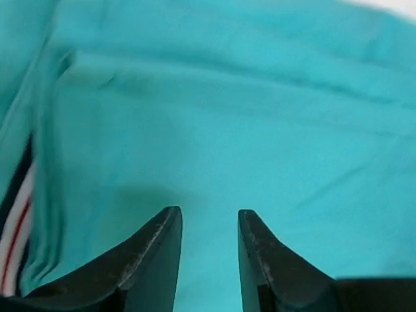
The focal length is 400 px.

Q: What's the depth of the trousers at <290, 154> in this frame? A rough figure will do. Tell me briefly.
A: 24 cm, roughly.
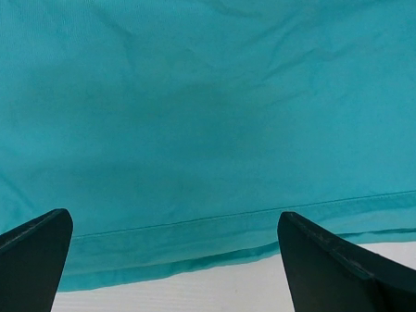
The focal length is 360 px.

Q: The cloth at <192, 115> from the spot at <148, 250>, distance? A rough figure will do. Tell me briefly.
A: They're about 11 cm apart.
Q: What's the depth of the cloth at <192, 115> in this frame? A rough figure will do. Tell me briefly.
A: Roughly 25 cm.
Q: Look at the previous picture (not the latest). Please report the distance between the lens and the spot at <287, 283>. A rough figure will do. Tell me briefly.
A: Close to 8 cm.
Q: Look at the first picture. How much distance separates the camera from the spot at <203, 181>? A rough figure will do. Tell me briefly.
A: Estimated at 21 cm.
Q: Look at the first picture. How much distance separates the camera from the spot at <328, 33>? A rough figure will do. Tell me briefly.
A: Approximately 25 cm.
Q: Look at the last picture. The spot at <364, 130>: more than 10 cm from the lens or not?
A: yep
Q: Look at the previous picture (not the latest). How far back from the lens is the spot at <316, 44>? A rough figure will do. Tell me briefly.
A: 24 cm.
